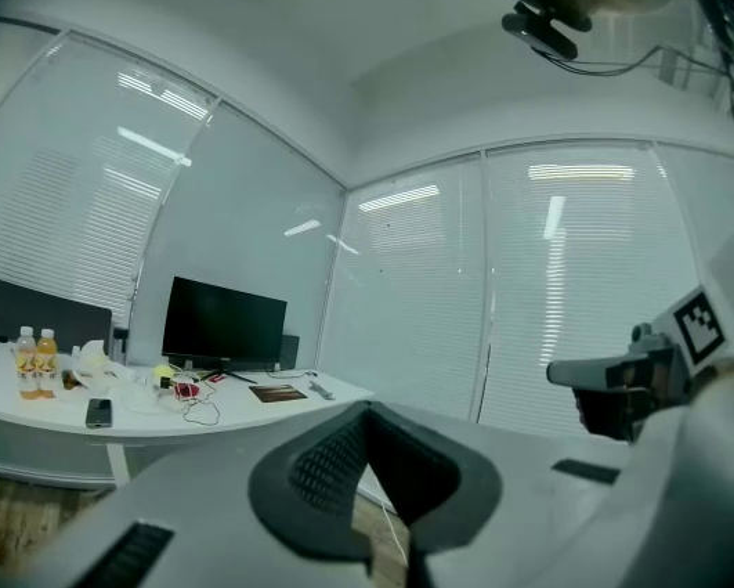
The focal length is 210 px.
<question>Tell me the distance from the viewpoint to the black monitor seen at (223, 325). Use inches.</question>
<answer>36.5 inches</answer>
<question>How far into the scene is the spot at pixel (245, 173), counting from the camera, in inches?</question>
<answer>44.7 inches</answer>
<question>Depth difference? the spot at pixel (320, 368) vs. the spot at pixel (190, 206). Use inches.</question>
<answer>27.5 inches</answer>
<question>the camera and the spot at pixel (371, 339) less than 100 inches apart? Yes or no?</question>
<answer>yes</answer>
